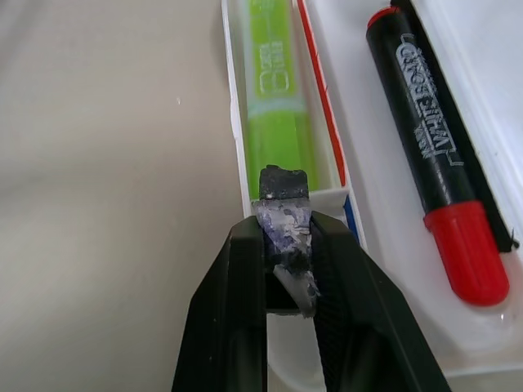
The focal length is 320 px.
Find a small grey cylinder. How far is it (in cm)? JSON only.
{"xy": [283, 221], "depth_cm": 8.4}
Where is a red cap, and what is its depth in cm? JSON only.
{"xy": [462, 246], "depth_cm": 10.5}
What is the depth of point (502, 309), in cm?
10.8
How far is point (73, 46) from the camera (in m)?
0.168
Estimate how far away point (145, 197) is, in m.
0.135
